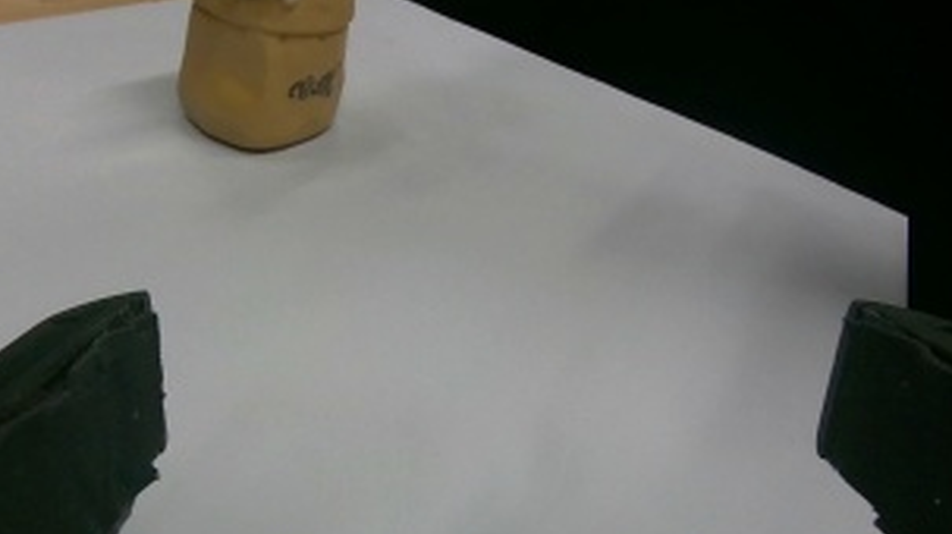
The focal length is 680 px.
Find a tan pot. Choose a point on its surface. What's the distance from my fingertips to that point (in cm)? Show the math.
Where the fingertips would meet: at (485, 344), depth ~ 11.4 cm
Tan pot: at (262, 54), depth ~ 31.2 cm
Forward = object depth - fingertip depth = 31.2 - 11.4 = 19.8 cm
Right of the fingertips ~ -8.5 cm
Down from the fingertips ~ -11.9 cm
Straight-line distance = sqrt(forward**2 + right**2 + down**2) = sqrt(19.8**2 + (-8.5)**2 + (-11.9)**2) = 24.6 cm
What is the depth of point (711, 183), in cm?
43.8
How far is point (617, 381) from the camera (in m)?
0.27
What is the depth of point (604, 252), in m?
0.34
